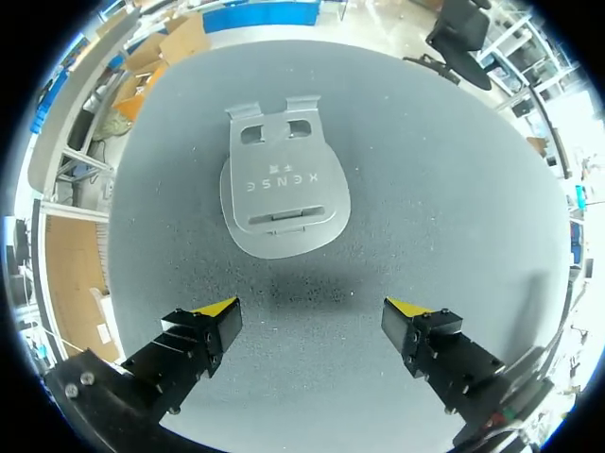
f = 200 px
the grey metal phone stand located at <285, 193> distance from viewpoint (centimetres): 11
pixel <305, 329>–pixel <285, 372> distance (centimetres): 4
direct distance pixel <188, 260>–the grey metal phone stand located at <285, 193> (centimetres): 8
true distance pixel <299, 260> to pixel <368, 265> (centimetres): 5
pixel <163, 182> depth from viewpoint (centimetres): 12
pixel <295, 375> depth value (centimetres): 12
